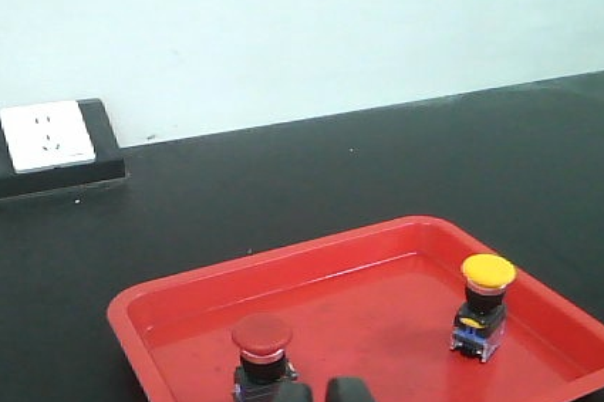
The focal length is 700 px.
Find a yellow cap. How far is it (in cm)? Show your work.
Location: (489, 272)
Endpoints: (462, 268), (514, 274)
Apparent size = sqrt((514 - 462)^2 + (274 - 268)^2) = 52 px
Actual size ≈ 3.8 cm
Depth = focal length * actual size / apparent size = 700 * 3.8 / 52 = 51.2 cm
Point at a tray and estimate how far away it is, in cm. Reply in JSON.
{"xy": [370, 296], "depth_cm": 61.6}
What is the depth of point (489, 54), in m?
1.113
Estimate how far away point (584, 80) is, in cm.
119.9
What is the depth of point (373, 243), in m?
0.656
